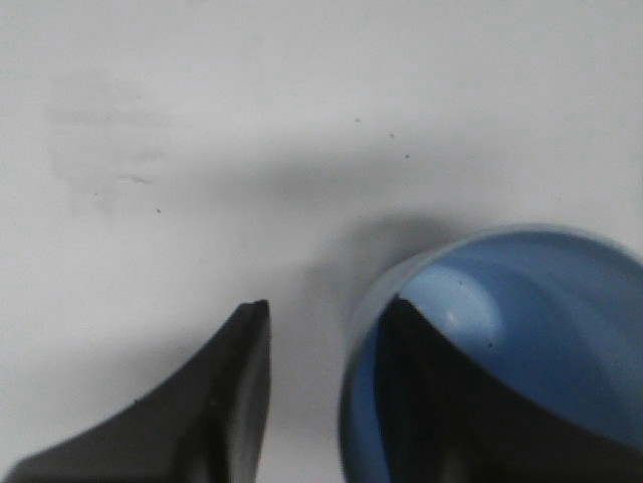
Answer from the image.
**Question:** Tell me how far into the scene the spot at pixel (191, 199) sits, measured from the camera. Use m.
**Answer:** 0.169 m

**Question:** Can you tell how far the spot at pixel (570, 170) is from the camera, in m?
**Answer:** 0.185 m

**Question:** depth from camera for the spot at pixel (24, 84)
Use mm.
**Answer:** 164 mm

